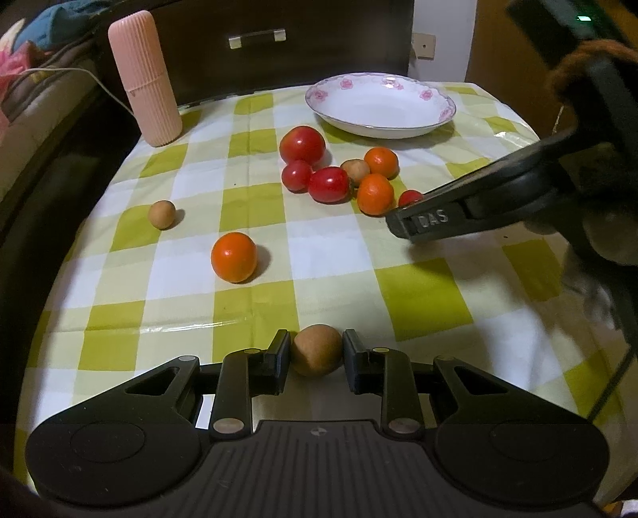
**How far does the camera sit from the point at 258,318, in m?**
Its depth is about 0.185 m.

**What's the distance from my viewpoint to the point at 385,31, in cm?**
About 38.9 cm.

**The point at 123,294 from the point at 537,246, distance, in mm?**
About 346 mm apart.

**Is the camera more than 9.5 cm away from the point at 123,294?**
yep

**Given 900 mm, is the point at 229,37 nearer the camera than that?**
yep

